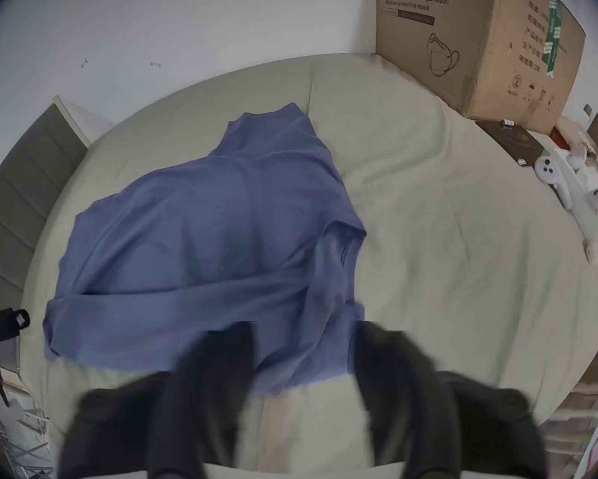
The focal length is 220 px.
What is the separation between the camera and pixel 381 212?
250 mm

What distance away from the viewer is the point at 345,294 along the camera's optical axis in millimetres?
205

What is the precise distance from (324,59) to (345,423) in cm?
94.1

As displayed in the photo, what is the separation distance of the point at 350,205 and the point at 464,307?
17.8cm

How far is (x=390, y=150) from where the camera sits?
0.303 metres

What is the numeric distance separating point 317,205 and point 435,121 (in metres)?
0.336

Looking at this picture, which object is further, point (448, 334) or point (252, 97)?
point (252, 97)

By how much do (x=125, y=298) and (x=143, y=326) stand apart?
62 millimetres

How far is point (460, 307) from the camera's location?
0.596ft

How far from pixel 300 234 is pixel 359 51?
3.007 ft

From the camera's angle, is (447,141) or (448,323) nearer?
(448,323)

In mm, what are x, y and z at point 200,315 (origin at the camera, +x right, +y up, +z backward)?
(-110, -85, -214)

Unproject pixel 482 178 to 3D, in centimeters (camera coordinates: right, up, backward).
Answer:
(30.3, 9.9, -25.9)

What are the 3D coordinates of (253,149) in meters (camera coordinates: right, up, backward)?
(-0.077, 0.153, -0.339)

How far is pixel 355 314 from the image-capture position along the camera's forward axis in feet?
0.636

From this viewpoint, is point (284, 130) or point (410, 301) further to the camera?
point (284, 130)

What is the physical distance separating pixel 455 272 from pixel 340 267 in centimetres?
13.6

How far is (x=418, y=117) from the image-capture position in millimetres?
350

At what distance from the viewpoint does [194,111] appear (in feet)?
1.612

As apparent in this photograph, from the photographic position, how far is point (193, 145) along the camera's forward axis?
0.389 m

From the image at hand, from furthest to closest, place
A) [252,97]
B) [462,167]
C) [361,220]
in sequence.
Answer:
[252,97] > [462,167] > [361,220]

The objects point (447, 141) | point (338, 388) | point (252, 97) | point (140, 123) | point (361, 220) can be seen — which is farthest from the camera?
point (140, 123)

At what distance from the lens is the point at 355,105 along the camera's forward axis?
386 millimetres
